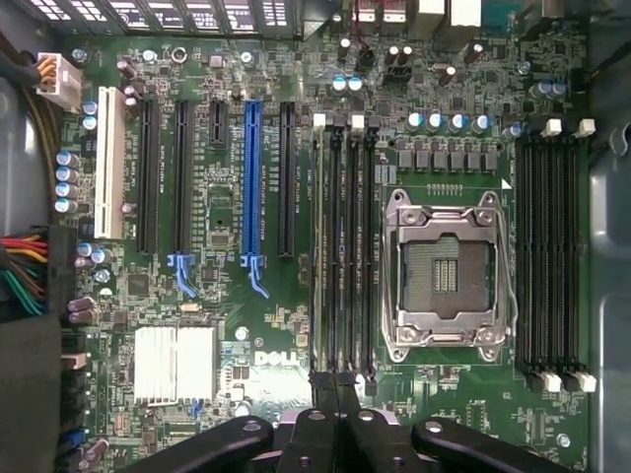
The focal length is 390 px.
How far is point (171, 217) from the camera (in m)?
0.231
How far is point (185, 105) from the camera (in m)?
0.225
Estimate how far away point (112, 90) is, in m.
0.219
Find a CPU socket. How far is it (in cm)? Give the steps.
Position in the image: (446, 273)
Edges: (445, 207), (445, 346)
Span in the image = 346 - 207 = 139 px
Real span ~ 8.3 cm
Distance = focal length * real span / span in the image = 390 * 8.3 / 139 = 23.3 cm
